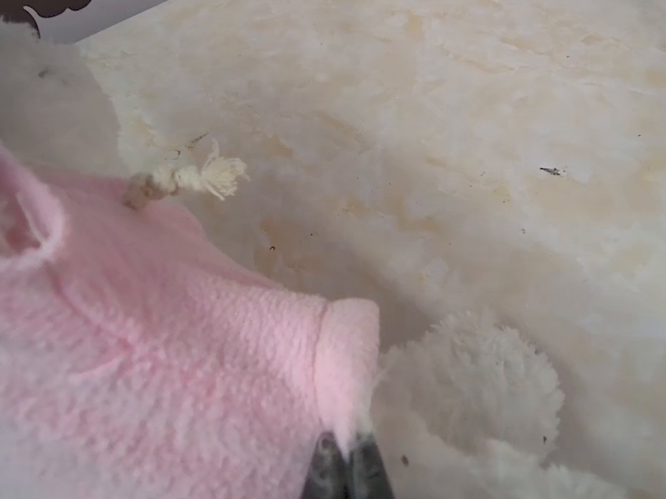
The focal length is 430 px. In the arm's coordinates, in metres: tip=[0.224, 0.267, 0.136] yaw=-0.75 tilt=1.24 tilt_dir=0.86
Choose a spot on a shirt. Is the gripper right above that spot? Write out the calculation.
Shirt: at (80, 375)
Where the gripper would land: (341, 453)
Gap right in the image ≈ -0.049 m
Gap up in the image ≈ 0.008 m
Image right, in the arm's axes = (cos(yaw), sin(yaw)) = (cos(-0.75), sin(-0.75)) = (0.732, -0.682)
Image up, in the arm's axes = (-sin(yaw), cos(yaw)) = (0.682, 0.732)
Move = gap right × image right + gap up × image up = -0.049 × (0.732, -0.682) + 0.008 × (0.682, 0.732) = (-0.030, 0.039) m
New position = tip + move = (0.224, 0.267) + (-0.030, 0.039) = (0.194, 0.306) m
Distance to move = √((-0.030)² + 0.039²) = 0.049 m
Lined up (within 0.02 m)? 0.049 ≥ 0.02, so no
